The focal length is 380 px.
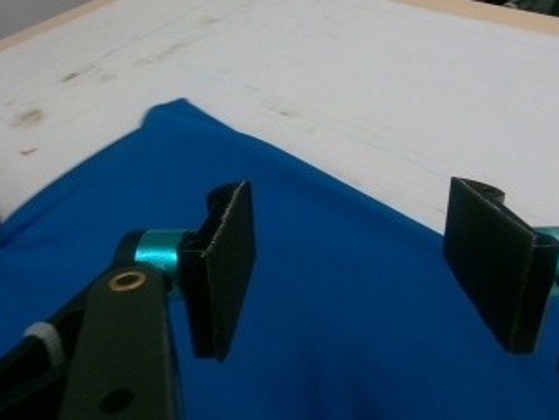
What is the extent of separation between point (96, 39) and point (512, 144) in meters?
0.44

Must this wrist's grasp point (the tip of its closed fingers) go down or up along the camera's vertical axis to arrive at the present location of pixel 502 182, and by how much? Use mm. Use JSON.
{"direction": "up", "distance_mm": 23}

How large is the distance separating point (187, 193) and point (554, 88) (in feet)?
0.90

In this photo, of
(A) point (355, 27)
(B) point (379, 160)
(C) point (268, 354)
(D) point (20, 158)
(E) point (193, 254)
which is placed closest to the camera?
(E) point (193, 254)

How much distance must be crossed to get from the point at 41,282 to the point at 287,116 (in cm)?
19.2

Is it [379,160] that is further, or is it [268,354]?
[379,160]

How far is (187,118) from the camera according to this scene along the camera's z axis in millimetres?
295

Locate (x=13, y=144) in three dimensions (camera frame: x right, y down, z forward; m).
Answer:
(-0.219, -0.054, 0.332)

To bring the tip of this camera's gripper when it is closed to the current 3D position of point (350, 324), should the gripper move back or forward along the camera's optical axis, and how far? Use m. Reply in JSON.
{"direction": "forward", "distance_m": 0.063}

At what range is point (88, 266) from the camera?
0.23m

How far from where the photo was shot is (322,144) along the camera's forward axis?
0.27m

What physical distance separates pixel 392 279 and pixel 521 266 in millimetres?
115

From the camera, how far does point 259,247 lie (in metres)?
0.21

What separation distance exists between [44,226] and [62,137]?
0.351 feet

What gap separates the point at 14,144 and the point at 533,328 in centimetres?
38.1

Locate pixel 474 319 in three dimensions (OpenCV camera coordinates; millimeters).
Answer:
(87, 49, 162)

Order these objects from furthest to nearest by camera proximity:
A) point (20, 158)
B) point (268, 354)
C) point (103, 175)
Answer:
1. point (20, 158)
2. point (103, 175)
3. point (268, 354)

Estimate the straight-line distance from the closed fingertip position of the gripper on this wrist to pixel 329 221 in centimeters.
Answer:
10.3

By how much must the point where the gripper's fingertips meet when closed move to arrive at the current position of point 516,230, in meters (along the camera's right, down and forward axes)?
(0.030, -0.002, -0.037)

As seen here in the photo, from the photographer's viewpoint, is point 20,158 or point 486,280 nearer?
point 486,280

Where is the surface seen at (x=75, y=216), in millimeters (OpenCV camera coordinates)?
(-128, 4, 252)

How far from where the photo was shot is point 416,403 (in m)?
0.15

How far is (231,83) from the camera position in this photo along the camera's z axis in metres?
0.34

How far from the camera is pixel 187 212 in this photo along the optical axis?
239mm

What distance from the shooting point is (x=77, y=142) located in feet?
1.04

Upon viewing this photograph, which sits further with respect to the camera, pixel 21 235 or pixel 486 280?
pixel 21 235

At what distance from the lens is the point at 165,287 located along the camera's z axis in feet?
0.24
